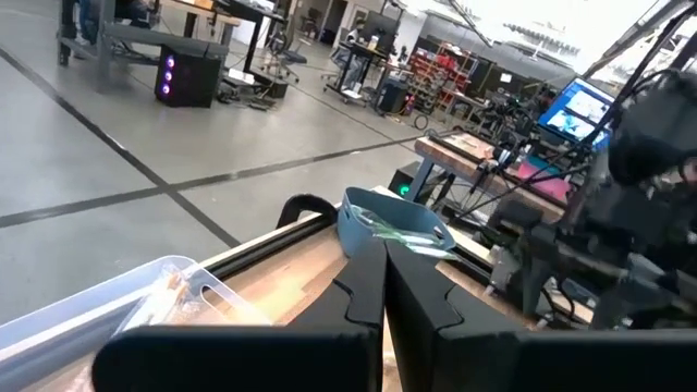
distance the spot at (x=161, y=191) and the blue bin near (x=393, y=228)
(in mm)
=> around 1806 mm
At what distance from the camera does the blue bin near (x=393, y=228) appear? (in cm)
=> around 68.2 cm
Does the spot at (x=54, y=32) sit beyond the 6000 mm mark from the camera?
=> no
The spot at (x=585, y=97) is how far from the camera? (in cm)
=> around 228.3 cm
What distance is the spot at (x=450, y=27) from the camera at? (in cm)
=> around 506.6 cm
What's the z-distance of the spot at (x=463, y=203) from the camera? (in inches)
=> around 115.1 in
